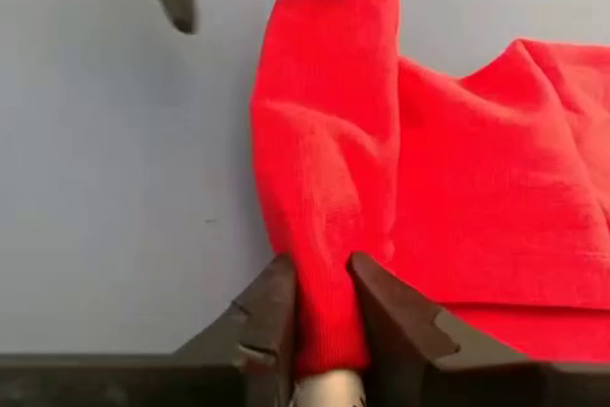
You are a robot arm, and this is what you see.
Q: Toward the cloth at (502, 176): does the small white tag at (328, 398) go closer to the camera or farther from the camera?
A: Farther
Q: Across the image, toward the small white tag, which way does the cloth at (502, 176) need to go? Left or right?
A: Left
Q: Which vertical direction in the image is the small white tag from the cloth at (502, 176)? Answer up or down.
A: Down
